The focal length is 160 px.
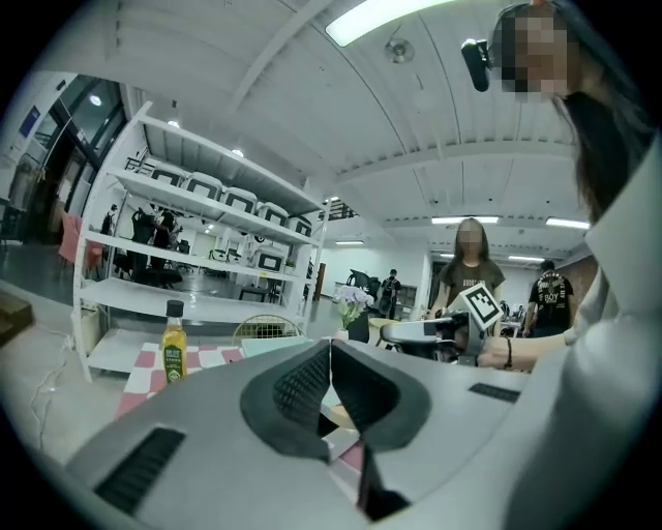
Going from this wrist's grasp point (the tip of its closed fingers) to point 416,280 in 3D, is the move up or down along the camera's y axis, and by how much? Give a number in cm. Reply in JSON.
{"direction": "down", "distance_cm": 39.2}

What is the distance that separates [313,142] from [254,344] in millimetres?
2516

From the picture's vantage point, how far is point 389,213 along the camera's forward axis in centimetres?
362.5

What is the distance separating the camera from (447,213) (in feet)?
9.479

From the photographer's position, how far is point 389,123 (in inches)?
54.95

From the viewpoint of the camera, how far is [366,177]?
2.237 m

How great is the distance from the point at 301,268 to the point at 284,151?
170.7 cm

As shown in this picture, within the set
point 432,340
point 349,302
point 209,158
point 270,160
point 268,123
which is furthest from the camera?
point 270,160

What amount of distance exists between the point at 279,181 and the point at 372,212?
9.401ft

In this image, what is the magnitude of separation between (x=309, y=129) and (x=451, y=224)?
3006 mm

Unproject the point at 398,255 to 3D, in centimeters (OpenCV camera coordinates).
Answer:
(207.4, -28.8, 454.5)

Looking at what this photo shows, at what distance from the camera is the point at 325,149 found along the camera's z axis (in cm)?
202.2

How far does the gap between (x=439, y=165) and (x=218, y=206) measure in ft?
8.871

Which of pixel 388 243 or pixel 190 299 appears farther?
pixel 388 243

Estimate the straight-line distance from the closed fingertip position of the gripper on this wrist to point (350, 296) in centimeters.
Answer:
47.1

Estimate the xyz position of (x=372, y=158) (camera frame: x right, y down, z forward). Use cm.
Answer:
(63.3, -159.0, 204.8)

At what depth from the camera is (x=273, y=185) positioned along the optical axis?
1349mm

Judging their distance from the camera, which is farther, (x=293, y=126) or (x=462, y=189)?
(x=462, y=189)

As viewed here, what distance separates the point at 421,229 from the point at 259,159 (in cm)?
421.5

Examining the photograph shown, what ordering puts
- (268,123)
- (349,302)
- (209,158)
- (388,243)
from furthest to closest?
(388,243), (268,123), (209,158), (349,302)

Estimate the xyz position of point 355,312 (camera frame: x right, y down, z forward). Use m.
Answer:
(0.092, 0.179, 0.570)

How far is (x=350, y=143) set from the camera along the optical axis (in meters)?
1.839

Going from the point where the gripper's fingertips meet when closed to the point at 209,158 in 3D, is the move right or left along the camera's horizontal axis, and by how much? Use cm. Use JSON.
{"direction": "left", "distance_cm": 102.5}

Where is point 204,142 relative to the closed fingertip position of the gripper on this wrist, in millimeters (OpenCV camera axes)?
(-935, -952, 669)

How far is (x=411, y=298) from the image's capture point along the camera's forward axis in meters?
4.238

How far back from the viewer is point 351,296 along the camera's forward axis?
22.57 inches

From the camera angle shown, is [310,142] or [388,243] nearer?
[310,142]
